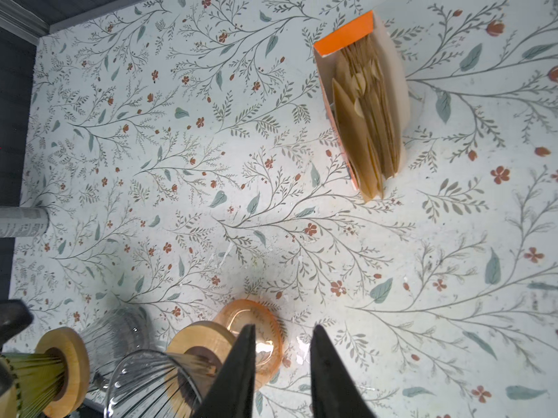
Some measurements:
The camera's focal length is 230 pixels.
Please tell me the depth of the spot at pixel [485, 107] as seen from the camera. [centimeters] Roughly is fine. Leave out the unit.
25
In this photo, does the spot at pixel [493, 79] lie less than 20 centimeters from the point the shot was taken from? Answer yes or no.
No.
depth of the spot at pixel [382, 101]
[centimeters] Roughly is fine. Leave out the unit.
21
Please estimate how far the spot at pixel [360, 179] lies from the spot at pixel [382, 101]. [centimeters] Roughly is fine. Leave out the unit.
7
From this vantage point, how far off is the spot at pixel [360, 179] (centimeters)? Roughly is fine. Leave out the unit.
24
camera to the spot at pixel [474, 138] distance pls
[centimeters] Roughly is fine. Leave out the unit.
25
